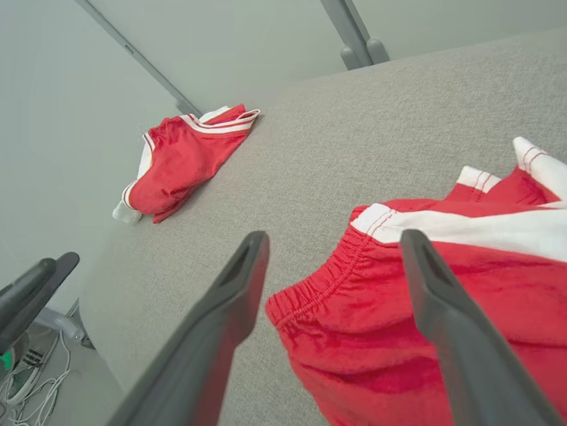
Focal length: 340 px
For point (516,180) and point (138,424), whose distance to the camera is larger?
point (516,180)
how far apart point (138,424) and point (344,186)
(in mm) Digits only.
247
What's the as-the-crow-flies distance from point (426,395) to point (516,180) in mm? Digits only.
129
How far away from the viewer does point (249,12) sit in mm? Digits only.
837
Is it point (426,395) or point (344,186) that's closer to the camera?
point (426,395)
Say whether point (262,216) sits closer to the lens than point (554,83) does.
no
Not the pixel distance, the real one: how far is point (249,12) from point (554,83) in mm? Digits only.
784
